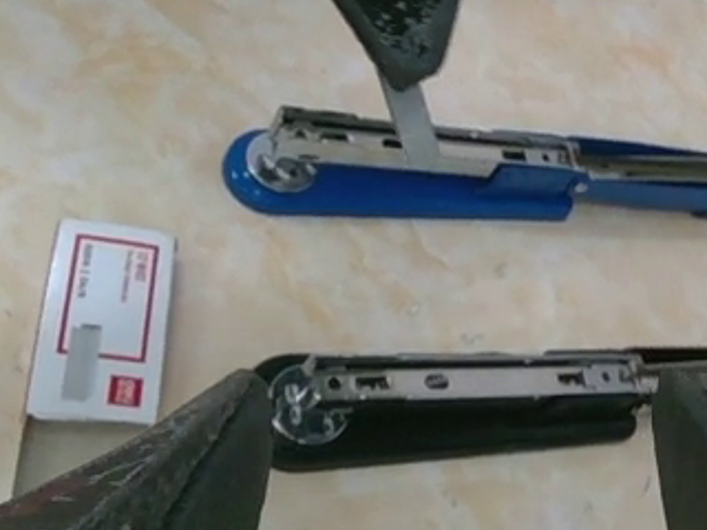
What depth does the camera see pixel <387, 312> at (inches)? -> 14.6
how far is pixel <602, 113> from pixel <606, 129> in real life
Measure in inches. -> 0.4
Is pixel <602, 113> further away from the camera than pixel <56, 429>? Reply YES or NO. -> YES.
